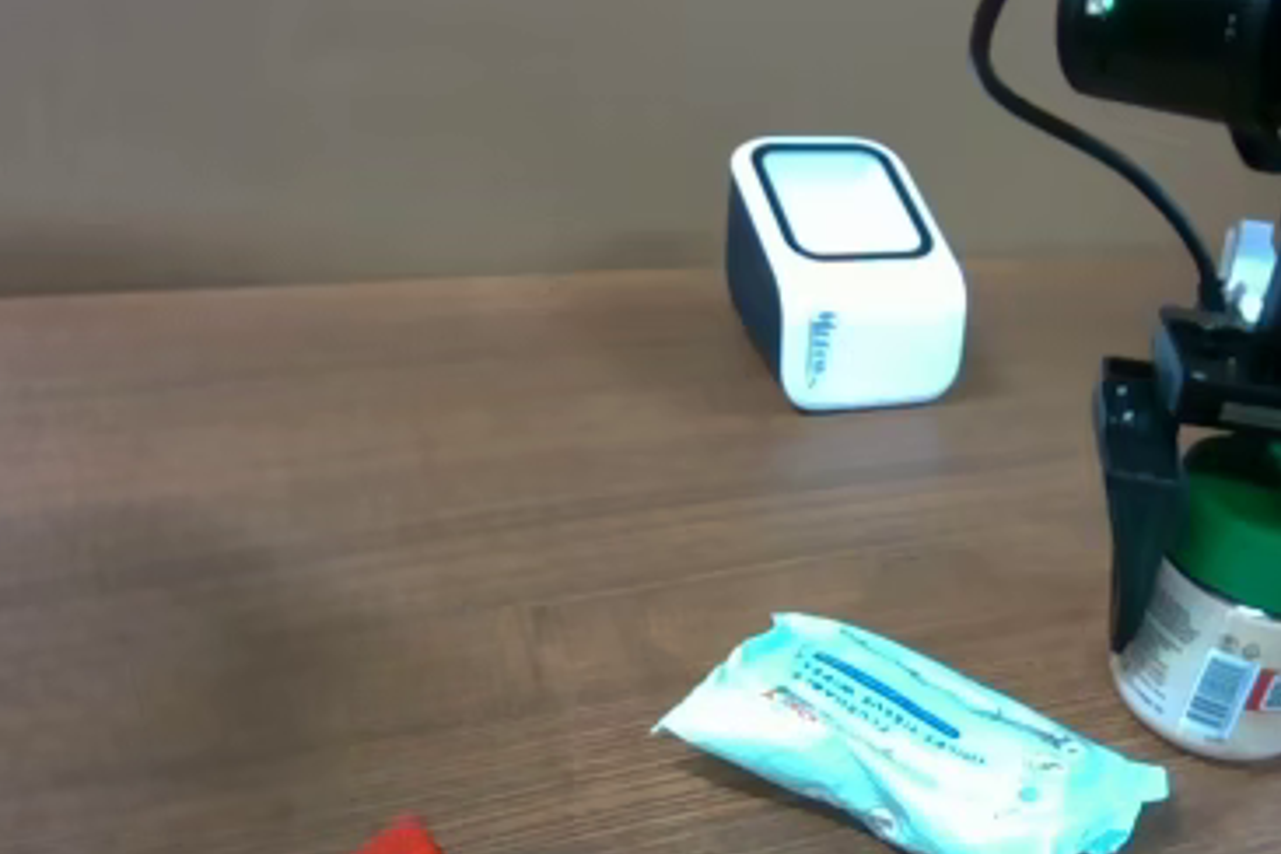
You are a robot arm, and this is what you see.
Measured along its longest side, the light blue packet is about 120 millimeters.
The picture puts the light blue packet at a depth of 322 millimeters.
